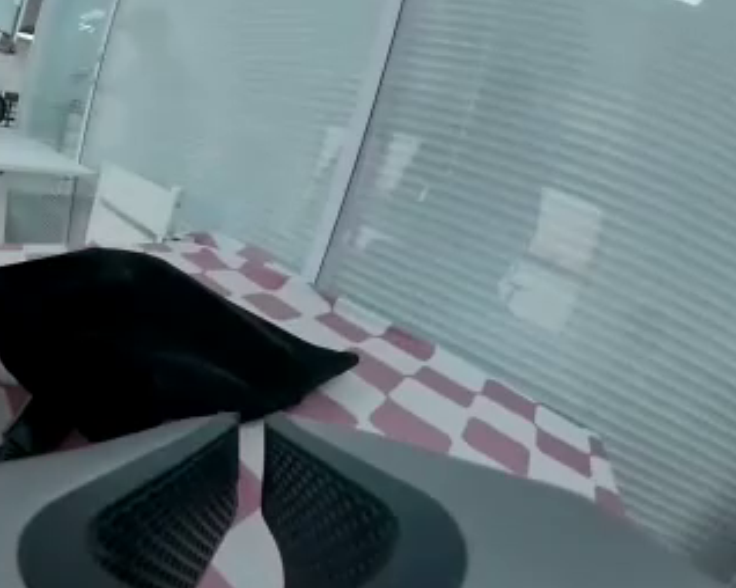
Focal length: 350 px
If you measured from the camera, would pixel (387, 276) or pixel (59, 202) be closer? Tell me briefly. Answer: Going with pixel (387, 276).
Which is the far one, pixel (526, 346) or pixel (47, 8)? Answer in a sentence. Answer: Pixel (47, 8), it's more distant.
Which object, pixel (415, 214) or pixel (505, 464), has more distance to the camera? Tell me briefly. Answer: Looks like pixel (415, 214).
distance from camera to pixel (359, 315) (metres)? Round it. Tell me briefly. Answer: 0.60m.
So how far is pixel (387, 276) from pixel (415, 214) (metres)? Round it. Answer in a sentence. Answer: That's roughly 0.12m.
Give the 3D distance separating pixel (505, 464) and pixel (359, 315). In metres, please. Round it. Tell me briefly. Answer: ~0.32m
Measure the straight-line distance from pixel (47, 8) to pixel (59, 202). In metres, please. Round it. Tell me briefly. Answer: Close to 1.32m.
